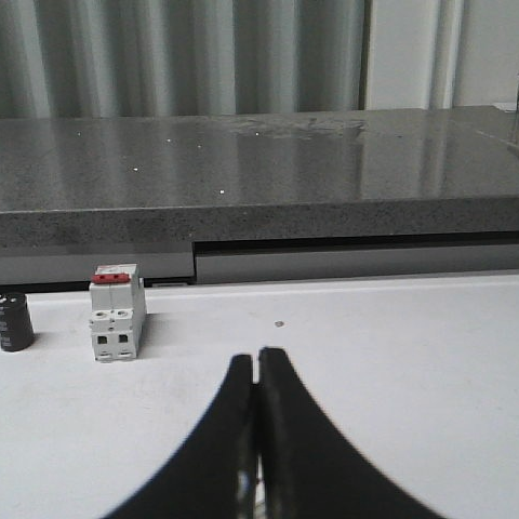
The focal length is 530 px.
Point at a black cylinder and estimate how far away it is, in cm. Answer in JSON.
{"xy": [10, 314], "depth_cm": 46.6}
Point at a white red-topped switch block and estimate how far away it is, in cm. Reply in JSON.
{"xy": [118, 296], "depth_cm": 45.5}
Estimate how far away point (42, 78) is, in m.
1.029
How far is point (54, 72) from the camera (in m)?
1.037
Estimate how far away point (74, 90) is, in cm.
107.5
